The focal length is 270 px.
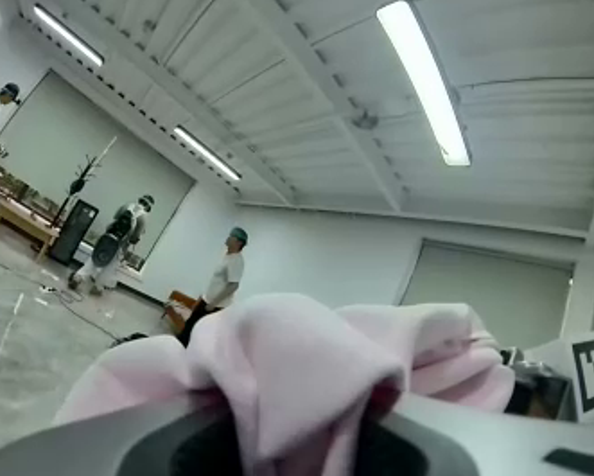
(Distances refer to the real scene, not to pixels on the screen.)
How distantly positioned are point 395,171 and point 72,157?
4.723 metres

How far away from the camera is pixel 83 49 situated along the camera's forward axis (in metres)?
2.242

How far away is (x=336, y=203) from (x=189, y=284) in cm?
292.2

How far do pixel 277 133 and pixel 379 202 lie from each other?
4.882 ft

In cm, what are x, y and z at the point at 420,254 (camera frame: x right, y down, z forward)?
(137.7, 17.6, 286.9)

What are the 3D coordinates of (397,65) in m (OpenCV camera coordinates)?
(0.693, -1.179, 1.627)

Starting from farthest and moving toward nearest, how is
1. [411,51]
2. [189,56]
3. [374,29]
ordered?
1. [189,56]
2. [374,29]
3. [411,51]

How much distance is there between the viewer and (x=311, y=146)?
3.039 m

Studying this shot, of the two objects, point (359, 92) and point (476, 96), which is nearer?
point (476, 96)

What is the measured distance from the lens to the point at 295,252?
3.930 meters

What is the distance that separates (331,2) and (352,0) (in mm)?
147

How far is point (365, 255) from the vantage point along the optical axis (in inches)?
126.46

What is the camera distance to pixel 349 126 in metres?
2.168

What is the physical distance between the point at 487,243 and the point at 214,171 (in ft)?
13.924

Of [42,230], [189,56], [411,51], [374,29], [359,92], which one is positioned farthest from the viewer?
[42,230]

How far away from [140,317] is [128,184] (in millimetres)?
2204

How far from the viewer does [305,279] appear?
139.79 inches

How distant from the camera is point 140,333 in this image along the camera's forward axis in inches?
112.09

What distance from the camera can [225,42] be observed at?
207.3 cm

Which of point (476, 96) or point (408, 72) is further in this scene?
point (476, 96)

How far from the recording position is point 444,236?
274.9 cm

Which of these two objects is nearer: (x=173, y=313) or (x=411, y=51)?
(x=411, y=51)

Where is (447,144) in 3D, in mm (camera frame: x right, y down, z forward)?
(992, -616, 1616)
